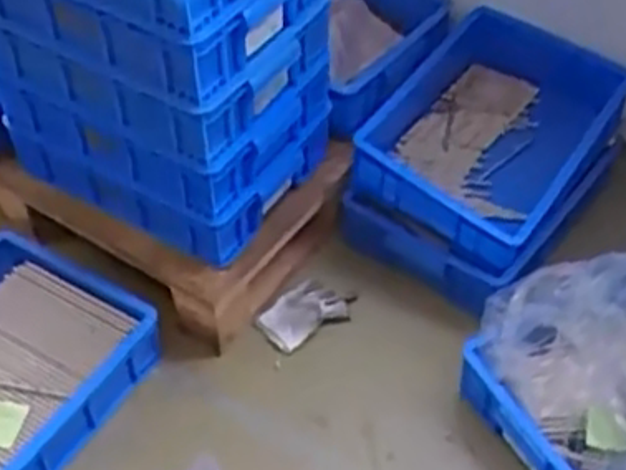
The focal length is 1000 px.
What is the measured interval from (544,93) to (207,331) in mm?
647

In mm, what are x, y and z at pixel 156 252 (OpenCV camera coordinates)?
(-225, 26, 1448)

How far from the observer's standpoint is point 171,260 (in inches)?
57.11

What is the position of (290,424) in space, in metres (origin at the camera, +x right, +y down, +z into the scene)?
(-0.032, 0.273, 1.422)

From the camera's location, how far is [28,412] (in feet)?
4.473

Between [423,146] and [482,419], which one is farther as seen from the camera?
[423,146]

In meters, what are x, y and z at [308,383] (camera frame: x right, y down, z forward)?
(-0.006, 0.219, 1.460)

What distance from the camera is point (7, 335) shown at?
144.6 cm

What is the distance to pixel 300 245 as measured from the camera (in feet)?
5.190

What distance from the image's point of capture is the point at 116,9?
116.4 cm

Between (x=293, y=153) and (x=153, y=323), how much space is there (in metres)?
0.326

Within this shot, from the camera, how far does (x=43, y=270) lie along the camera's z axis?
4.918 feet

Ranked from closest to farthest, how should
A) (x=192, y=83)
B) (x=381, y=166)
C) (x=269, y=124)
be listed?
1. (x=192, y=83)
2. (x=269, y=124)
3. (x=381, y=166)

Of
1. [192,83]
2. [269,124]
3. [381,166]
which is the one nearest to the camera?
[192,83]

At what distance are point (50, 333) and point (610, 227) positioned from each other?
88.4 cm

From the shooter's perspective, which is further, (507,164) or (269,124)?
(507,164)

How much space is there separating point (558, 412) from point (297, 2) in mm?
633

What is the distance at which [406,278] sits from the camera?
1.566 metres

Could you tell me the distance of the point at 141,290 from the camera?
4.974 feet

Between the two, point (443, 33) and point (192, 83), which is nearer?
point (192, 83)

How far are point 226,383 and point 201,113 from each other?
44.6cm

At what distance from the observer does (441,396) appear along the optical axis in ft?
4.698

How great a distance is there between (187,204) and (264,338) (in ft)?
0.799
